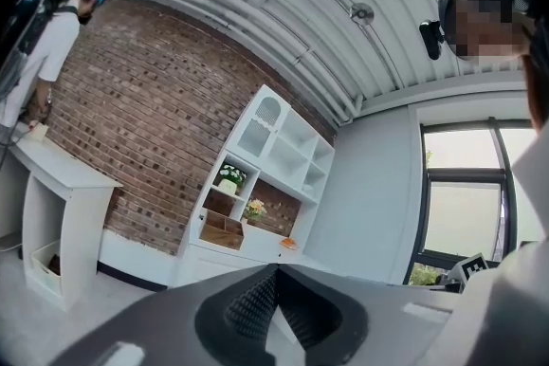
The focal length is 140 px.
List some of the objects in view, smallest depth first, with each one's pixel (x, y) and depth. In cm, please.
1. white desk: [201, 260], 52.7 cm
2. brown wooden box: [219, 229], 59.9 cm
3. white flower pot: [228, 186], 96.5 cm
4. yellow flower bouquet: [255, 209], 107.2 cm
5. white shelf cabinet: [270, 141], 107.2 cm
6. orange decorative object: [287, 243], 135.8 cm

